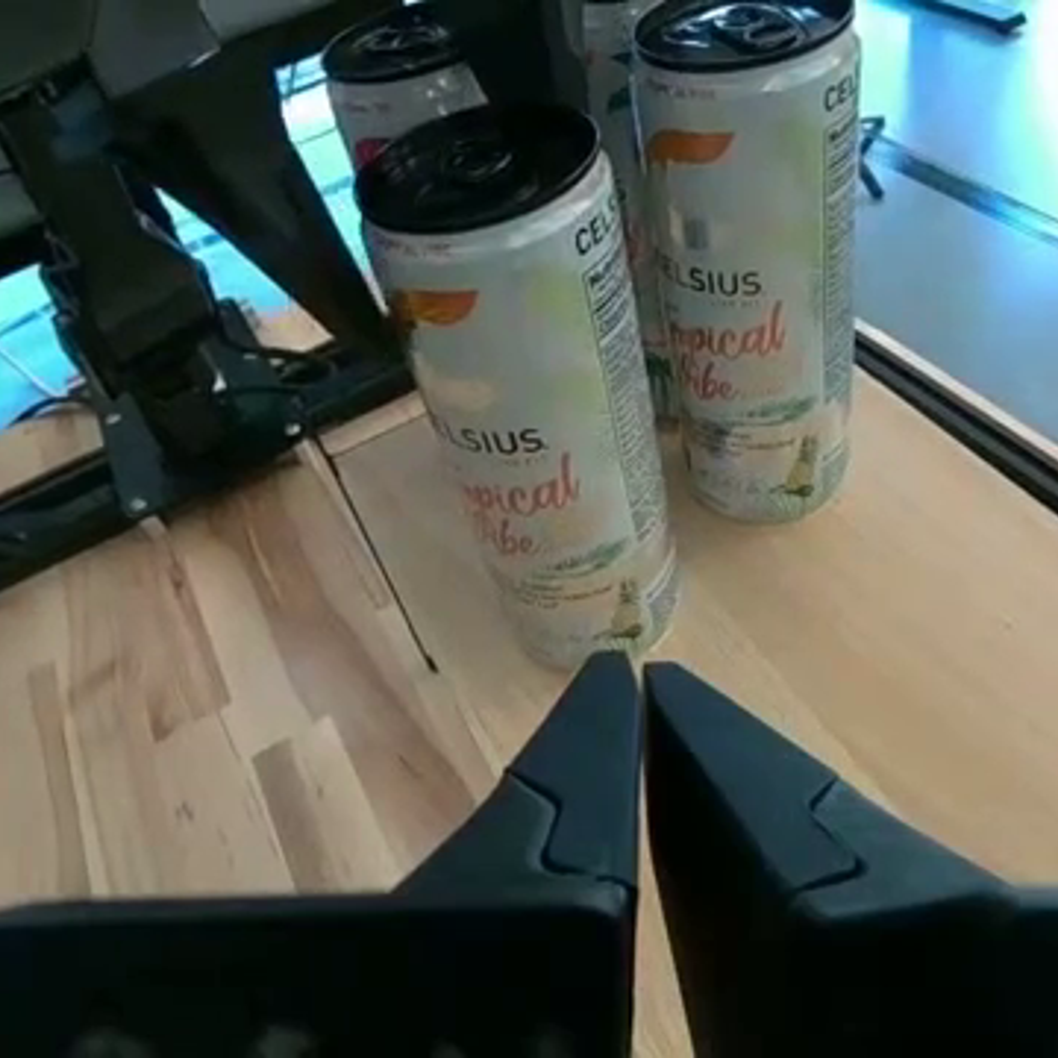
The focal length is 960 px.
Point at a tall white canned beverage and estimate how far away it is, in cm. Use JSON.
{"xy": [486, 189], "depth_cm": 19.4}
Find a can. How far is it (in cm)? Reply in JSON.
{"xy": [404, 83], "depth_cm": 24.8}
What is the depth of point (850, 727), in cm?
26.8
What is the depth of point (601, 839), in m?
0.065
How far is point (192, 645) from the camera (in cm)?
54.1
